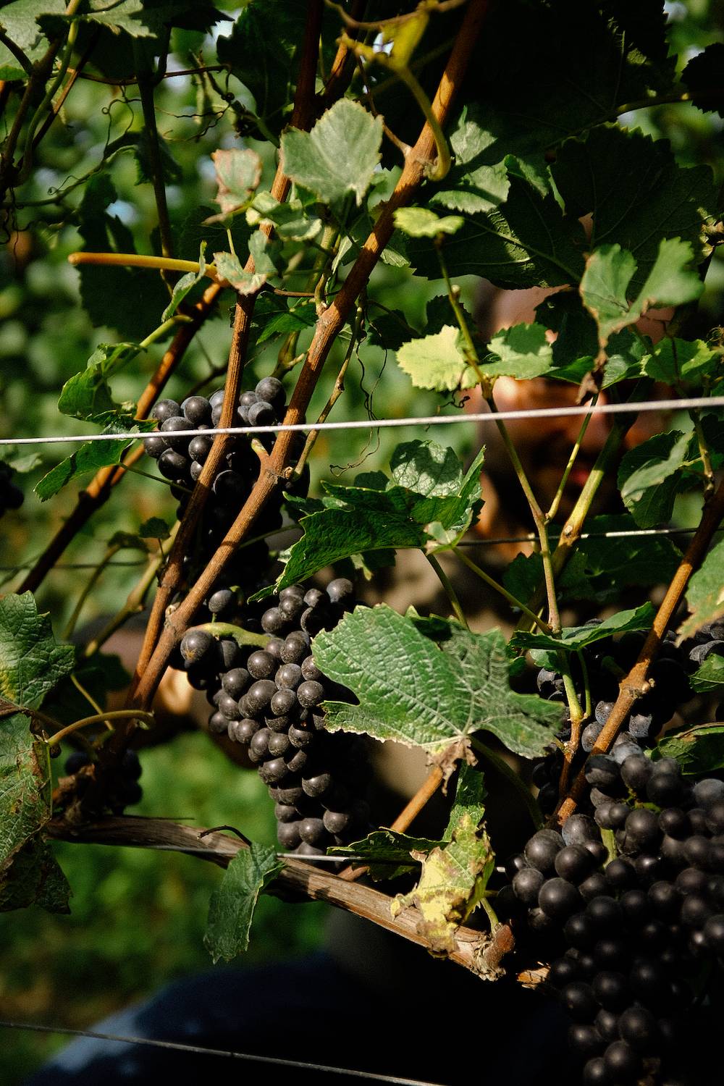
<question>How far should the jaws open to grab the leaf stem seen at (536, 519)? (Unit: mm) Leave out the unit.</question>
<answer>4</answer>
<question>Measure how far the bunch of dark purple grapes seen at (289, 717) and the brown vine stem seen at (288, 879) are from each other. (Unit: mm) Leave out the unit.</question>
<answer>81</answer>
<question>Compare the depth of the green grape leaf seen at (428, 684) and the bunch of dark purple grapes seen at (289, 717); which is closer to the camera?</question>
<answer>green grape leaf</answer>
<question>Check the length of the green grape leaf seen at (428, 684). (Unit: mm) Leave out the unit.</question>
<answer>114</answer>
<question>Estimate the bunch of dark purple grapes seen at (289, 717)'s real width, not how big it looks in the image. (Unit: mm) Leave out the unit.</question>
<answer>74</answer>
